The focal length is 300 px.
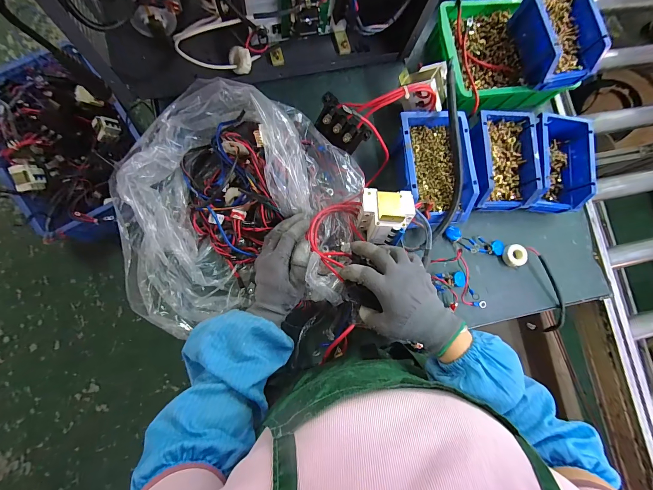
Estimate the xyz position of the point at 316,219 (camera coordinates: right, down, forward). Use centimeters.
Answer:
(-1.5, -3.8, 45.6)

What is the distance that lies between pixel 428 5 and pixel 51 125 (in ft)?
3.903

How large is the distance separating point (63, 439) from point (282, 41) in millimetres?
1473

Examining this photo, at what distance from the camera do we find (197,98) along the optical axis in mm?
449

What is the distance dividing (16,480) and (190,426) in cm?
131.3

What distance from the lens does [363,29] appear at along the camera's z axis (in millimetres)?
485

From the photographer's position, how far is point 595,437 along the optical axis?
1.027ft

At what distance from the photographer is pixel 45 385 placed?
1069 mm

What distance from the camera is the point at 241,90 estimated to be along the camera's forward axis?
0.415 metres

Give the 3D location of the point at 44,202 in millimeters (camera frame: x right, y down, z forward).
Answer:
(-942, -140, 1001)

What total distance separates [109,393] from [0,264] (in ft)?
2.133

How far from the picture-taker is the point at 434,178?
1.689 ft

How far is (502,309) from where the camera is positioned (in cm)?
56.0

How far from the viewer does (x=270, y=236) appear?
44.7cm

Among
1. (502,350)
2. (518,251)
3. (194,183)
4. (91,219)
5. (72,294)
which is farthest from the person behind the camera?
(72,294)

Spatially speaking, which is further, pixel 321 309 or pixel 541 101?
pixel 541 101

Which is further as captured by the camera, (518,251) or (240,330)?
(518,251)

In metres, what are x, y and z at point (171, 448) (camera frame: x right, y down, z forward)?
(-0.150, 0.197, 0.290)

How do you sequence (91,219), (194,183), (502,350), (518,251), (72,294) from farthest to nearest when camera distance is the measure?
(72,294) > (91,219) > (518,251) > (194,183) > (502,350)

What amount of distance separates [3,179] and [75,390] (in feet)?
2.554

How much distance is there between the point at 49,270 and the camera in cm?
115.9

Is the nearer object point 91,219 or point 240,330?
point 240,330

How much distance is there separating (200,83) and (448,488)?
0.529 meters
